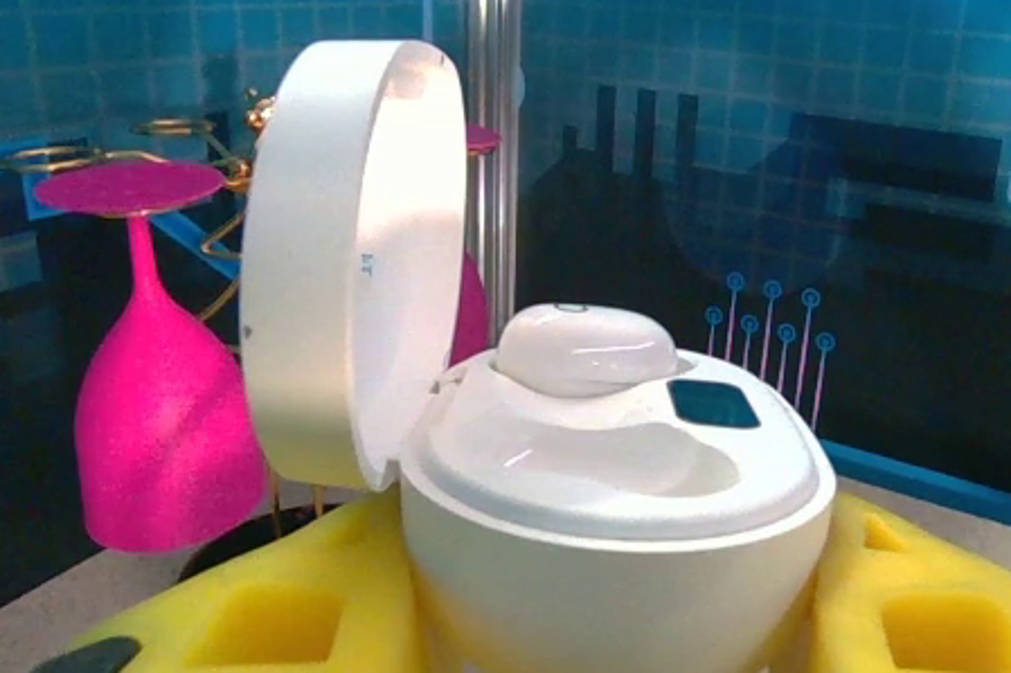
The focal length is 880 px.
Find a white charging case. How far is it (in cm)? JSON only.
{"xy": [615, 559], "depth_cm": 6.2}
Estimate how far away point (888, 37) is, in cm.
71.6
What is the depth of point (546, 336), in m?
0.095
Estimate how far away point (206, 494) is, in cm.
41.2
